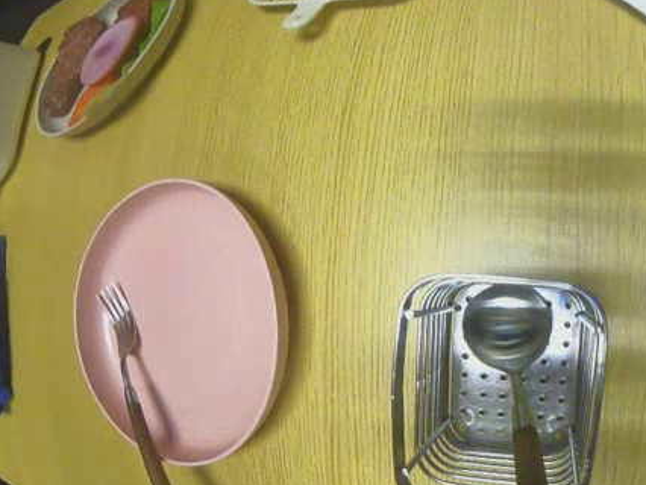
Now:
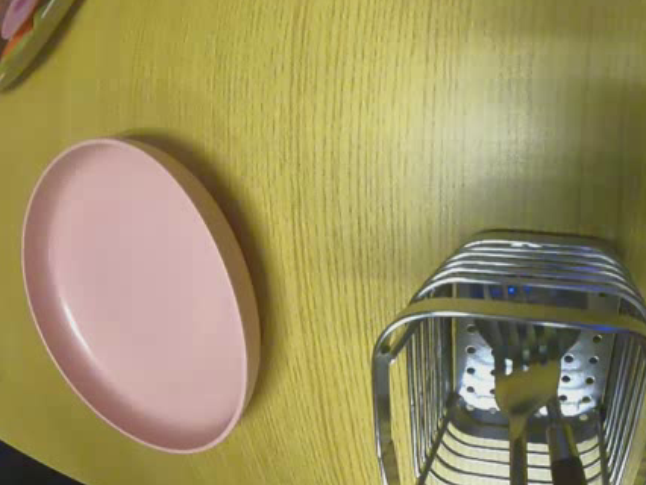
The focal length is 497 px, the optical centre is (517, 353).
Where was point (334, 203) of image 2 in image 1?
[362, 261]
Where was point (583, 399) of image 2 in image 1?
[555, 418]
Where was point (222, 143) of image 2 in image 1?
[278, 205]
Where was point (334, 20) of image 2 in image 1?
[374, 121]
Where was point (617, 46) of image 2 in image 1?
[575, 143]
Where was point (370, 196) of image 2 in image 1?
[391, 255]
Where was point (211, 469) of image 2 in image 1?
out of view
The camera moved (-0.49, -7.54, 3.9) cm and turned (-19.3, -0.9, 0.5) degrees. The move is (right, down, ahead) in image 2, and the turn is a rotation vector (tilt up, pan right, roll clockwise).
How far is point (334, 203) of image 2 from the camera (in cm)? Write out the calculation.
Same point in image 1: (362, 261)
Lens distortion: too large to triangulate
Depth ≈ 21.4 cm
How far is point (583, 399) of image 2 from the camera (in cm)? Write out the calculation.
Same point in image 1: (555, 418)
Lens distortion: too large to triangulate
Depth ≈ 23.5 cm
